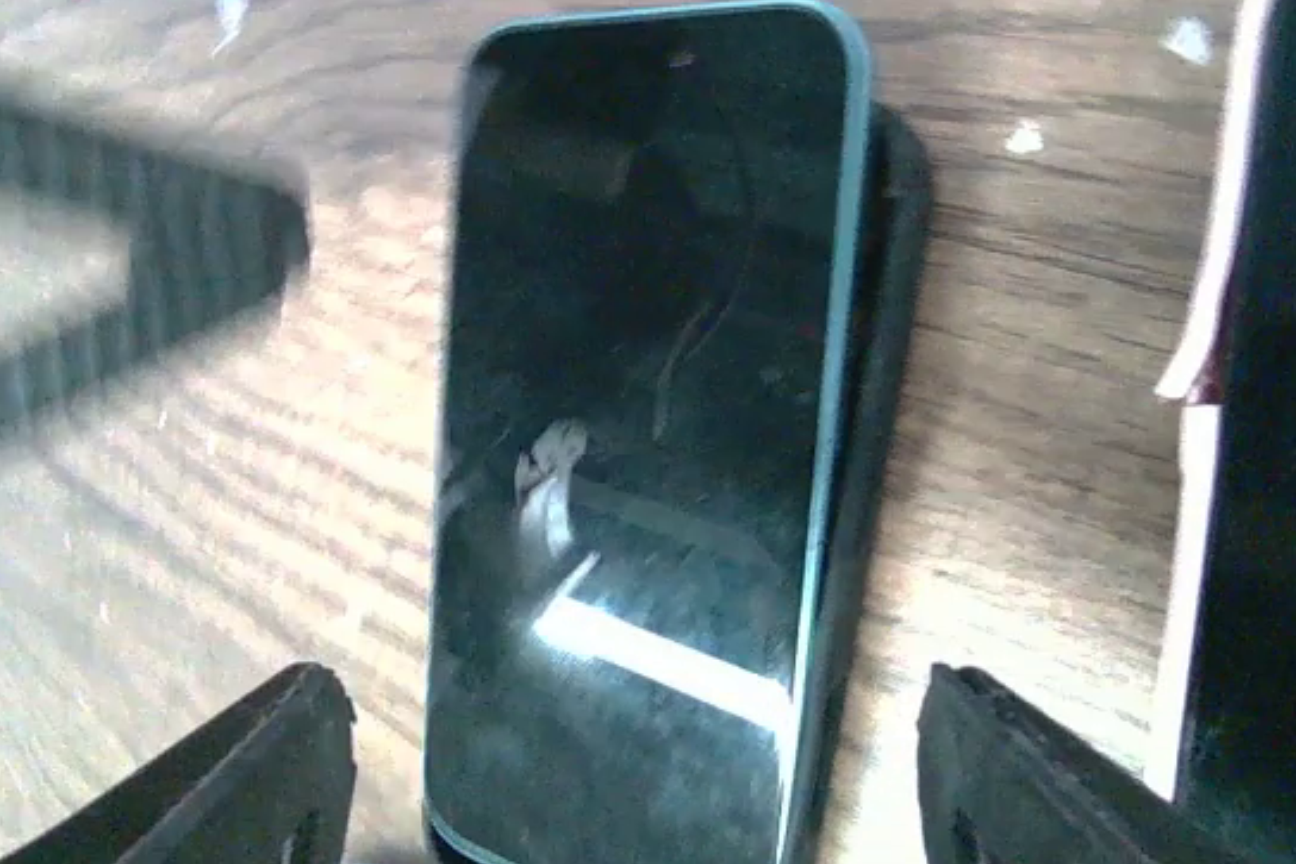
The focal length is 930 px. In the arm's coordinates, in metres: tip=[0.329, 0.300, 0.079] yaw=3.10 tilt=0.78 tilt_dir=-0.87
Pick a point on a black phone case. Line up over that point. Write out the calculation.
Black phone case: at (896, 215)
Going straight down, the gripper lands at: (820, 654)
Offset right in the image ~ 0.012 m
Offset up in the image ~ 0.064 m
Image right, in the arm's axes = (cos(yaw), sin(yaw)) = (cos(3.10), sin(3.10)) = (-0.999, 0.042)
Image up, in the arm's axes = (-sin(yaw), cos(yaw)) = (-0.042, -0.999)
Move = offset right * image right + offset up * image up = 0.012 * (-0.999, 0.042) + 0.064 * (-0.042, -0.999) = (-0.015, -0.063) m
New position = tip + move = (0.329, 0.300) + (-0.015, -0.063) = (0.314, 0.237) m
Distance to move = sqrt((-0.015)**2 + (-0.063)**2) = 0.065 m
Already lined up (within 0.02 m)? 0.065 >= 0.02, so no
